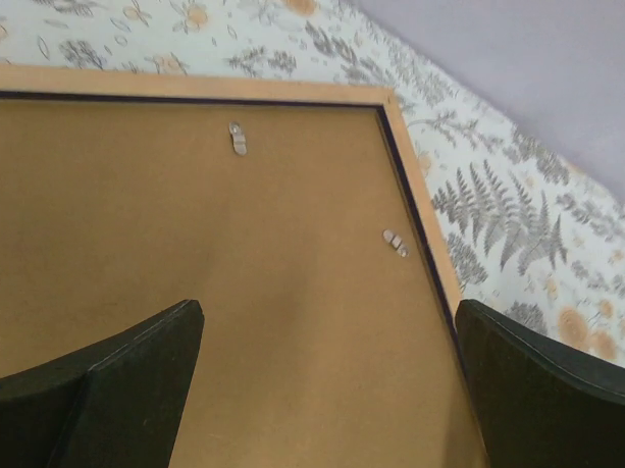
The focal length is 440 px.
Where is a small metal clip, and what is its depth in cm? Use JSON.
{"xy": [238, 135], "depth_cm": 26.9}
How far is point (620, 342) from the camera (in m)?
0.396
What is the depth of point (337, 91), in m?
0.321
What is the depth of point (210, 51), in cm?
28.8
